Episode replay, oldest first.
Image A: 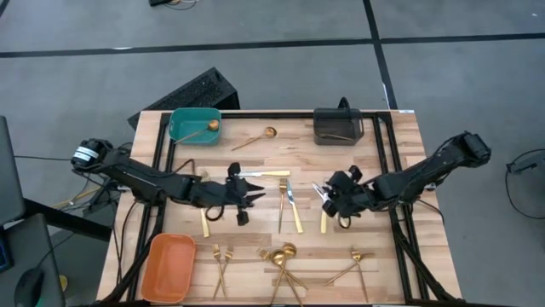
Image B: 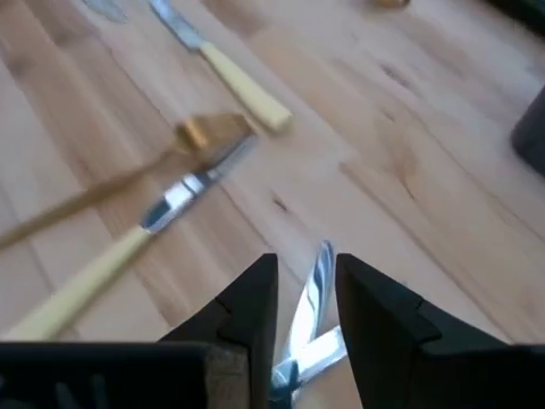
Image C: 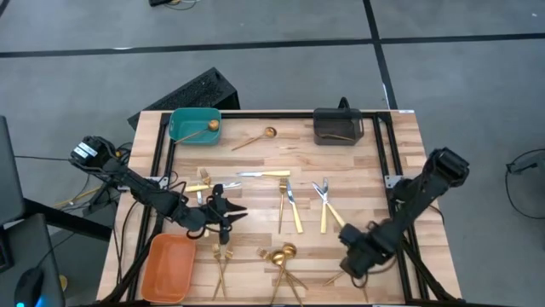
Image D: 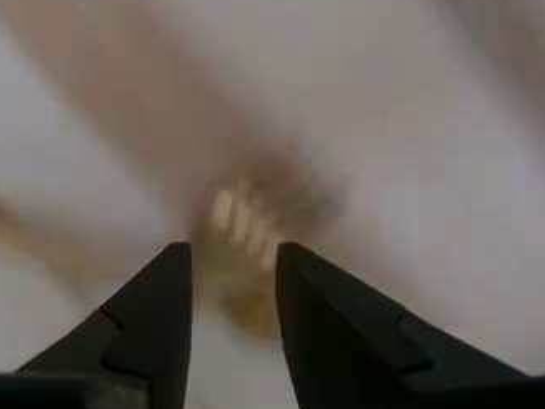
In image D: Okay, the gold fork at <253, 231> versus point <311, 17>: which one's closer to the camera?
point <311, 17>
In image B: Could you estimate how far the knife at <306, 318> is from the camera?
219 millimeters
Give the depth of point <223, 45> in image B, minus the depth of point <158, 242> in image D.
168 millimeters
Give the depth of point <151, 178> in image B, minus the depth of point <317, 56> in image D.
121 millimeters
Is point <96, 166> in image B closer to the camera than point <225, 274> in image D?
no
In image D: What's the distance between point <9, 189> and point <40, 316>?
43 millimeters
